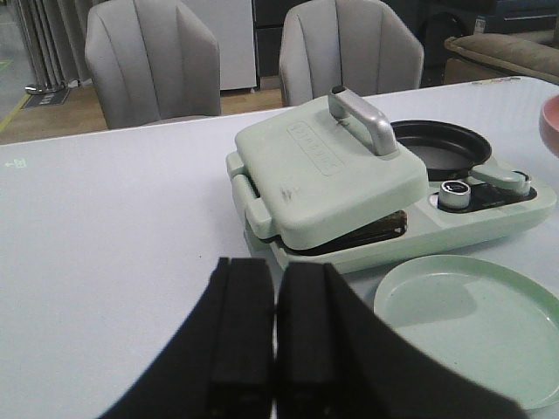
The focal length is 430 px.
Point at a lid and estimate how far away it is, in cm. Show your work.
Position in the image: (327, 175)
Edge pixels: (242, 203), (394, 139)
Apparent size = sqrt((394 - 242)**2 + (203 - 139)**2) = 165 px
Actual size ~ 18.1 cm
Depth = focal length * actual size / apparent size = 430 * 18.1 / 165 = 47.2 cm
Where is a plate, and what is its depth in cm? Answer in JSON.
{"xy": [478, 316], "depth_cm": 42.6}
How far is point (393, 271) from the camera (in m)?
0.456
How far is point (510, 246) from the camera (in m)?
0.524
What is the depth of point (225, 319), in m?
0.085
